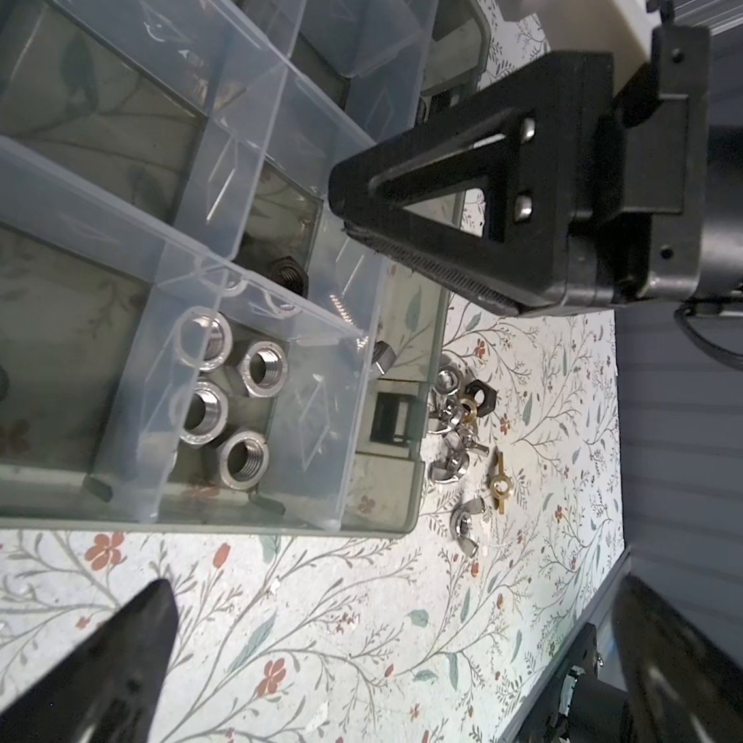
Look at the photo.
Relative to the hand, does the black nut at pixel x=478, y=385 fall on the left or right? Right
Let me know the depth of the black nut at pixel x=478, y=385. Answer in cm. 34.0 cm
